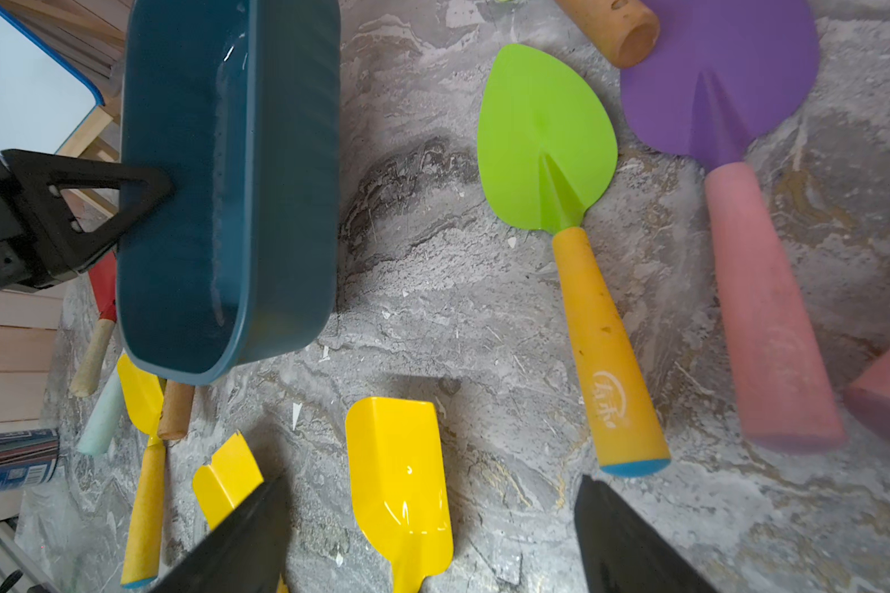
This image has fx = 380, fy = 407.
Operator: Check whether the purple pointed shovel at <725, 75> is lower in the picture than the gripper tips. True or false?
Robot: False.
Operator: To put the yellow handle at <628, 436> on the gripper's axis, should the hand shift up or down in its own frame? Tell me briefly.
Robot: Go down.
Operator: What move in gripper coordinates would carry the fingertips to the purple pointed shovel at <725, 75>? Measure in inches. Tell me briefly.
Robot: It's 5.1 inches right, 3.5 inches up and 5.1 inches forward.
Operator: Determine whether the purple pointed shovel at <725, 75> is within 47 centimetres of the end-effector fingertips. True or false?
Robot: true
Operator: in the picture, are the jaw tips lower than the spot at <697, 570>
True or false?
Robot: False.
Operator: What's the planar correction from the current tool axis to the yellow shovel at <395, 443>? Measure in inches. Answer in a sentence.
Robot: It's 1.0 inches left and 3.5 inches down in the gripper's frame.
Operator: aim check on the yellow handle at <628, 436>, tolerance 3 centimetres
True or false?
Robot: false
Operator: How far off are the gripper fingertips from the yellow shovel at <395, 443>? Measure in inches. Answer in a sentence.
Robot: Measured at the fingertips, my distance to the yellow shovel at <395, 443> is 5.3 inches.
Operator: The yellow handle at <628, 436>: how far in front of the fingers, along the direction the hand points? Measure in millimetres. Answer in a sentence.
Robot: In the pointing direction, the distance still to close between the jaws and the yellow handle at <628, 436> is 41 millimetres.
